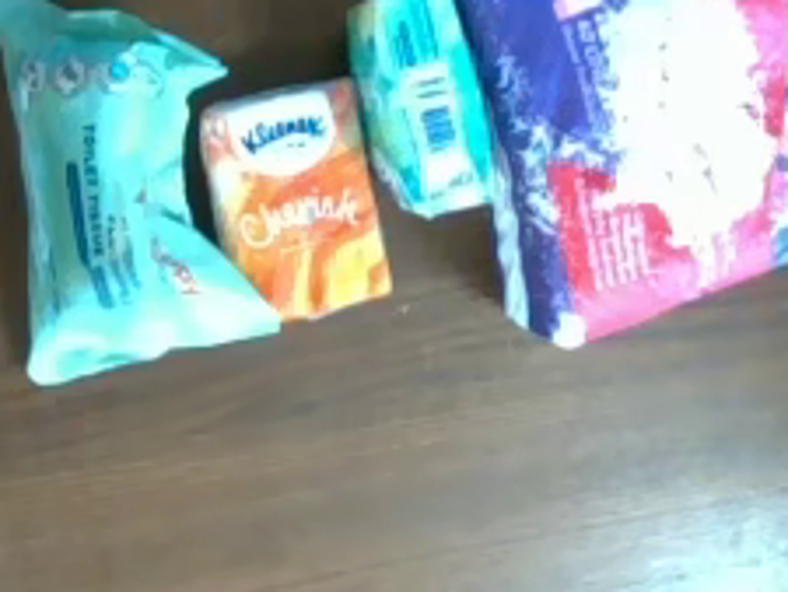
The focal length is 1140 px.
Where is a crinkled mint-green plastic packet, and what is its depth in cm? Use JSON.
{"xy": [138, 288], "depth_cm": 35.5}
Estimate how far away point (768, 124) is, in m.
0.379
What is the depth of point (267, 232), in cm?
38.1
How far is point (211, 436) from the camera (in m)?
0.404
